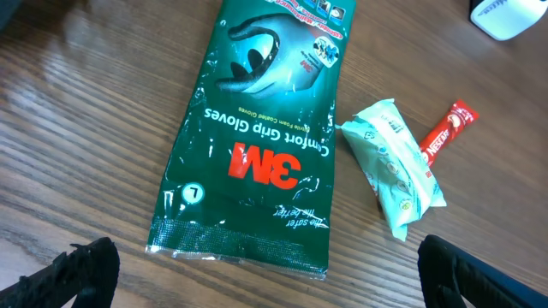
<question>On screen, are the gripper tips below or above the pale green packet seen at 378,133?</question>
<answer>below</answer>
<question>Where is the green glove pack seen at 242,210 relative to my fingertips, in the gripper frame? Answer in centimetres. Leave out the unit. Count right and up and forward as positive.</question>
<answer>(-2.4, -6.0, 10.1)</answer>
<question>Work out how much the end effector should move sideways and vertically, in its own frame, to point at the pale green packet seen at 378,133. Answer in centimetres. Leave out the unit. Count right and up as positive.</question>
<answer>(9.5, -2.2)</answer>
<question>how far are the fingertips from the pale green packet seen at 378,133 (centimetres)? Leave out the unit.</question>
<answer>19.2</answer>
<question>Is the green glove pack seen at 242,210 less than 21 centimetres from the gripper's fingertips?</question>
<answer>yes</answer>
